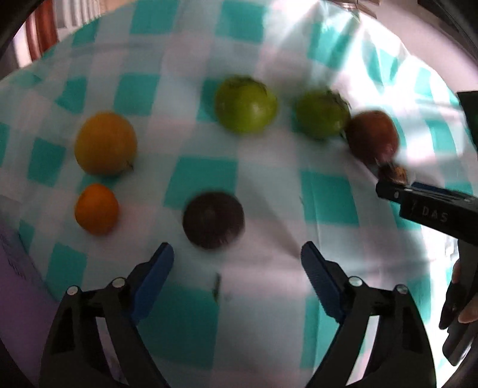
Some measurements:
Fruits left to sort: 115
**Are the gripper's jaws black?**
Yes, they are black.

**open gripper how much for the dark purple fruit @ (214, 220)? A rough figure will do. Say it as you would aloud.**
four centimetres

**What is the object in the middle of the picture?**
It is a round, dark purple fruit.

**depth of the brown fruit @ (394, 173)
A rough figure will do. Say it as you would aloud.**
fifteen centimetres

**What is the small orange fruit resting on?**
A checked tablecloth.

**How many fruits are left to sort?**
115 fruits.

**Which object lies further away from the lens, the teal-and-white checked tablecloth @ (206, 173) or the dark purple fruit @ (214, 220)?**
the teal-and-white checked tablecloth

